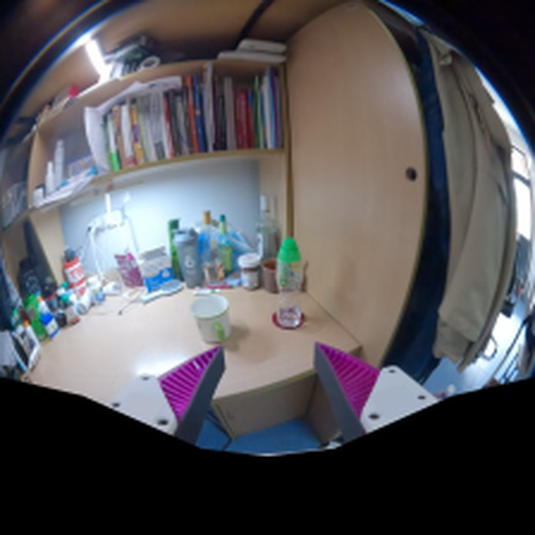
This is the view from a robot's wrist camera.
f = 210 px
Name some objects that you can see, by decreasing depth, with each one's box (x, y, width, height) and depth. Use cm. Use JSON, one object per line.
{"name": "green bottle", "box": [217, 215, 17, 60], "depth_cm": 77.5}
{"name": "brown cup", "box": [263, 258, 16, 36], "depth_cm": 72.3}
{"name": "green bottle", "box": [167, 220, 15, 59], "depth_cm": 71.9}
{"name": "gray shaker bottle", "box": [174, 229, 29, 60], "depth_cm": 66.4}
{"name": "white mug", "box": [191, 296, 41, 48], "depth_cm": 52.8}
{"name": "book", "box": [129, 98, 17, 67], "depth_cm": 46.8}
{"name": "book", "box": [174, 88, 17, 67], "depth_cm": 46.8}
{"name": "clear bottle with green cap", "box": [277, 236, 26, 91], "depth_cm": 46.1}
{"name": "book", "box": [119, 103, 17, 64], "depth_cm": 45.3}
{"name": "book", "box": [150, 93, 15, 67], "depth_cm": 44.2}

